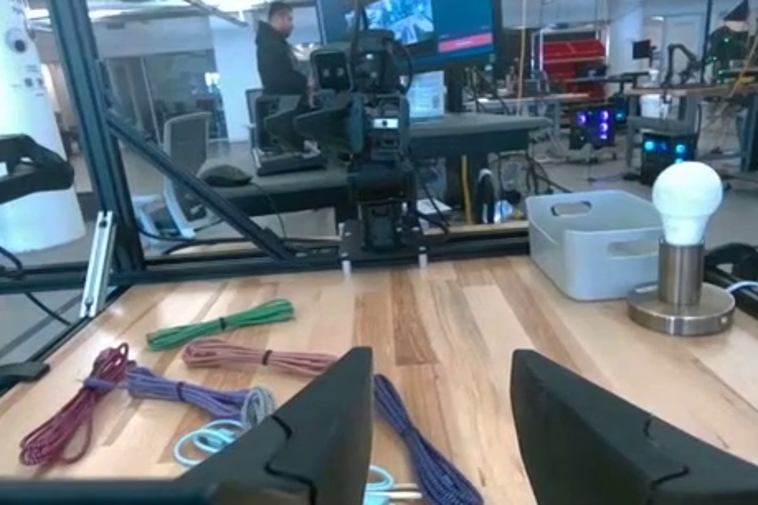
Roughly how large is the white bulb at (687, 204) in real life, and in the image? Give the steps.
True size ≈ 7.7 cm
Edges: (687, 162), (687, 245)
Apparent size = 245 - 162 = 83 px
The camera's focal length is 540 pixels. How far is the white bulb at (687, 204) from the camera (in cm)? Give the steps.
Distance = focal length · true size / apparent size = 540 · 7.7 / 83 = 50.1 cm
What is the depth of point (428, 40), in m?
1.12
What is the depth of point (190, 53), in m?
4.28
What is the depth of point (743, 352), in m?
0.47
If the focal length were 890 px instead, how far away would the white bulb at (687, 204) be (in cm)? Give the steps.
Distance = focal length · true size / apparent size = 890 · 7.7 / 83 = 82.6 cm
